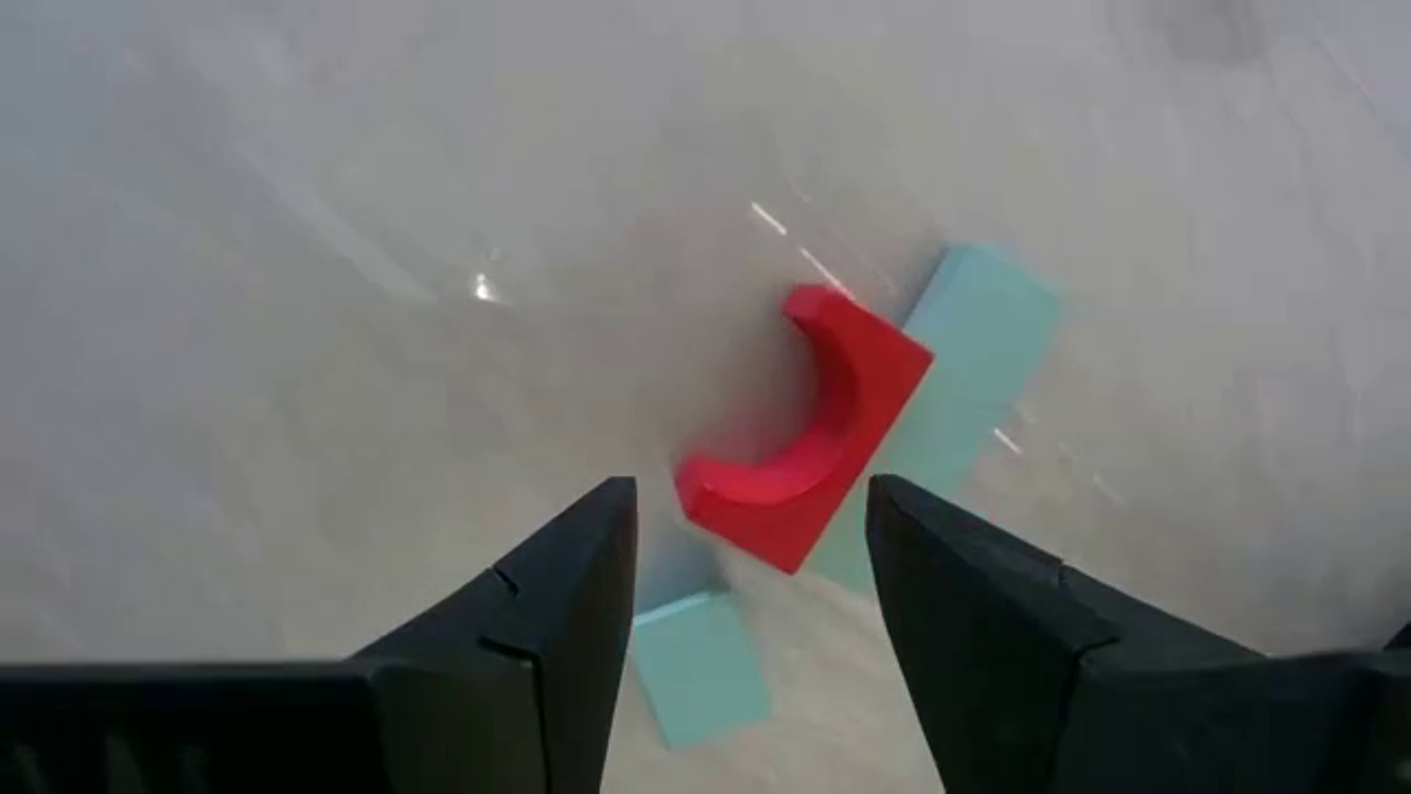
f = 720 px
The teal cube has a width of 3 cm.
The distance of the teal bar @ (973,327) from the red arch block @ (812,437) is about 5 cm.
